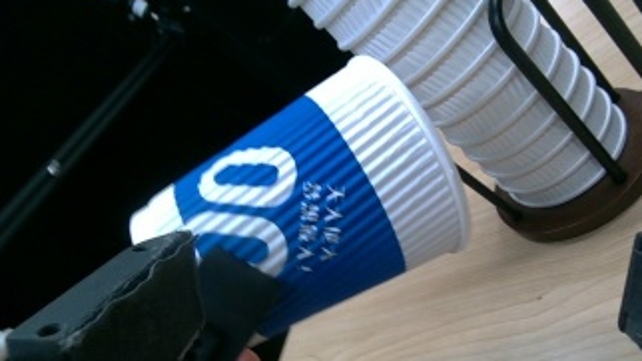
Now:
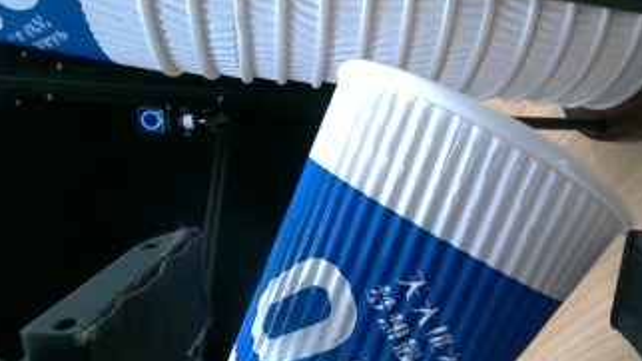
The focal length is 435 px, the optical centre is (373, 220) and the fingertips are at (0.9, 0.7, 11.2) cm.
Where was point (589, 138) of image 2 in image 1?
[502, 221]
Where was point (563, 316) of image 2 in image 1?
[410, 348]
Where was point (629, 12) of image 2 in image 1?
[582, 145]
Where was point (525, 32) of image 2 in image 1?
[514, 114]
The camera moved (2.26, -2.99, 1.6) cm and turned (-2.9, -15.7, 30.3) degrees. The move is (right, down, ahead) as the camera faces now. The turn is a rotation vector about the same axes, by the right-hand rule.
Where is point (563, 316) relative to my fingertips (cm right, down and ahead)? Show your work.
In image 1: (410, 348)
Lens distortion: small
With the camera's turn undone = (410, 348) rotated by (2.9, 15.7, -30.3) degrees = (589, 264)
Parallax in y = 264 - 316 = -52 px
Pixels from centre = 264 - 220 = 44 px
Depth = (focal length * move down - pixels from centre * move ahead) / parallax = (435 * (-2.99) - 44 * 1.6) / (-52) = (-1300.65 - 70.4) / (-52) = -1371.05 / (-52) = 26.4 cm
Right of the camera = (x - centre x) * depth / focal length = (563 - 373) * 26.4 / 435 = 11.5 cm
Down from the camera = (y - centre y) * depth / focal length = (316 - 220) * 26.4 / 435 = 5.8 cm
From the fingertips = (right, down, depth) - fingertips = (11.5, 5.8, 26.4) - (0.9, 0.7, 11.2) = (10.6, 5.1, 15.2) cm
Is that point where the fingertips would close? no
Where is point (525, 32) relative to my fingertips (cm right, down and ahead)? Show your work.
In image 1: (514, 114)
Lens distortion: small
With the camera's turn undone = (514, 114) rotated by (2.9, 15.7, -30.3) degrees = (566, -21)
Parallax in y = -21 - 32 = -53 px
Pixels from centre = -21 - 220 = -241 px
Depth = (focal length * move down - pixels from centre * move ahead) / parallax = (435 * (-2.99) - (-241) * 1.6) / (-53) = (-1300.65 - (-385.6)) / (-53) = -915.05 / (-53) = 17.3 cm
Right of the camera = (x - centre x) * depth / focal length = (525 - 373) * 17.3 / 435 = 6.0 cm
Down from the camera = (y - centre y) * depth / focal length = (32 - 220) * 17.3 / 435 = -7.5 cm
From the fingertips = (right, down, depth) - fingertips = (6.0, -7.5, 17.3) - (0.9, 0.7, 11.2) = (5.1, -8.2, 6.1) cm
Is that point where the fingertips would close? no
